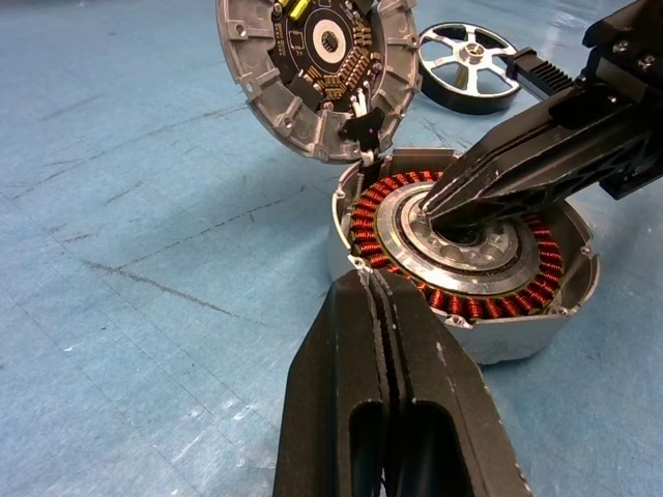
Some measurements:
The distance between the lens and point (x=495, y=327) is 11 cm.
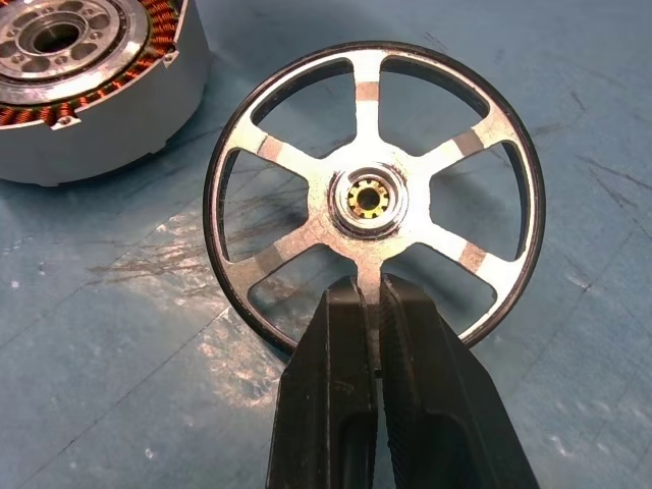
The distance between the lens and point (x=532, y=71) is 16 cm.
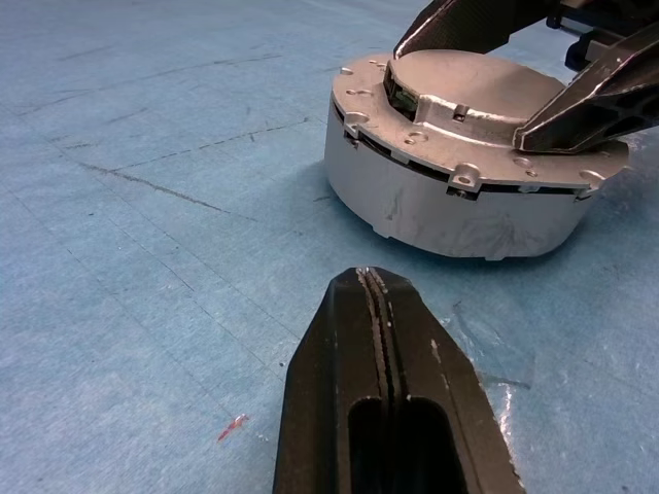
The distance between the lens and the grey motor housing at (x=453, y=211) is 11 cm.
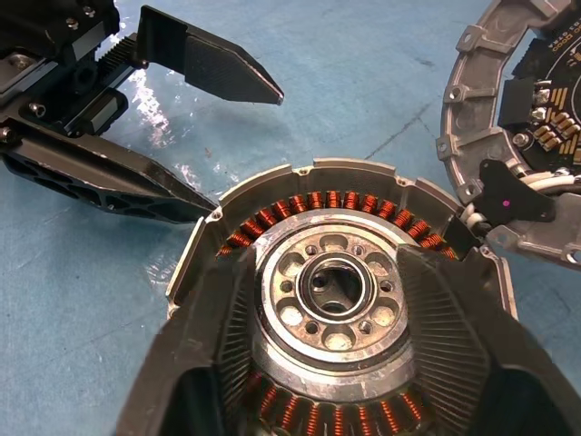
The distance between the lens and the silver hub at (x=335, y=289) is 10 cm.
